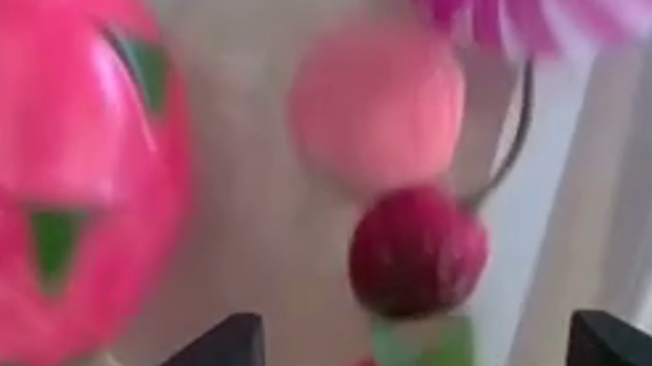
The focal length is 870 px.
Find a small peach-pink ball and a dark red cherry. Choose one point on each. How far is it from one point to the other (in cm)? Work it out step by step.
Small peach-pink ball: pixel (377, 102), depth ≈ 14.9 cm
Dark red cherry: pixel (414, 253), depth ≈ 14.0 cm
Gap across the image ≈ 2.6 cm
Depth gap = 14.9 - 14.0 = 0.9 cm
Total distance = sqrt(gap across the image^2 + depth gap^2) = sqrt(2.6^2 + 0.9^2) = 2.8 cm
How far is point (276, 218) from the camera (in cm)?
17.0
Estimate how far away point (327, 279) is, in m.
0.167
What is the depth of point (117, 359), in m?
0.166
